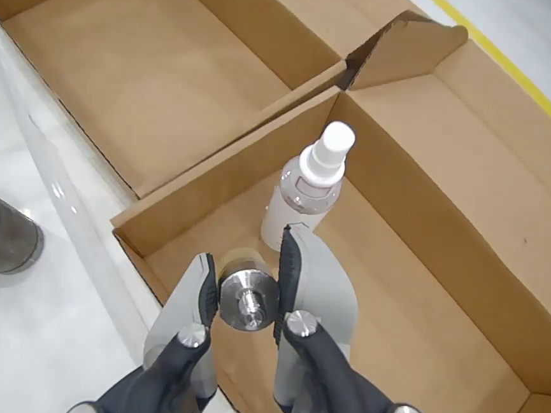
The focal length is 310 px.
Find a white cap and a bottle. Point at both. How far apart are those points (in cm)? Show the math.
White cap: at (323, 158), depth ≈ 15.3 cm
Bottle: at (307, 193), depth ≈ 17.6 cm
Offset in the image plane ≈ 1.4 cm
Depth offset = 17.6 - 15.3 = 2.3 cm
Distance = sqrt(offset in the image plane^2 + depth offset^2) = sqrt(1.4^2 + 2.3^2) = 2.7 cm
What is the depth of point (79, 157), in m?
0.284
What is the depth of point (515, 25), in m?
1.485
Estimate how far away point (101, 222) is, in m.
0.269
